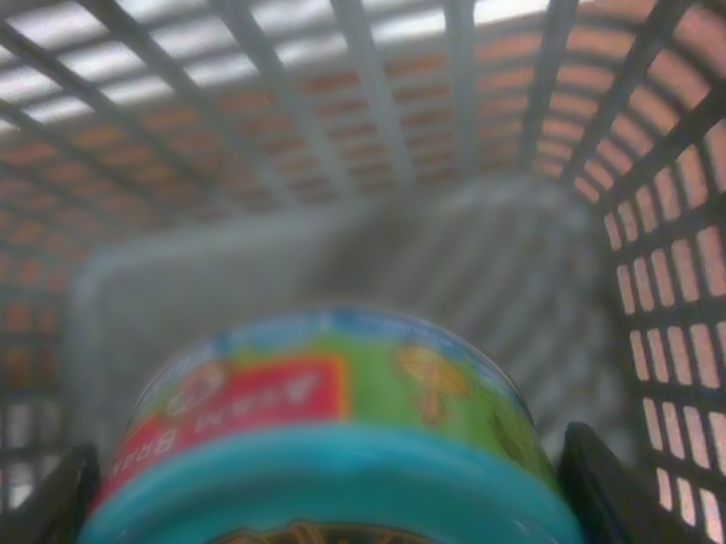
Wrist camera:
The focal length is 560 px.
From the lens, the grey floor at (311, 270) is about 37 centimetres away.
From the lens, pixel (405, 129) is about 27 centimetres away.
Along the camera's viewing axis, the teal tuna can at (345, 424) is 7 centimetres out.
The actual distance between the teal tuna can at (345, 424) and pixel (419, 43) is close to 17 centimetres.
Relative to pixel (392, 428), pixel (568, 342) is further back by 26 centimetres.
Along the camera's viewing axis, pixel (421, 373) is 8 centimetres out.
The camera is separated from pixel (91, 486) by 9 centimetres.
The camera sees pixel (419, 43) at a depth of 20 centimetres.
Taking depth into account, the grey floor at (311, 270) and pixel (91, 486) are 27 centimetres apart.
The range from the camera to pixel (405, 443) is 7 centimetres.
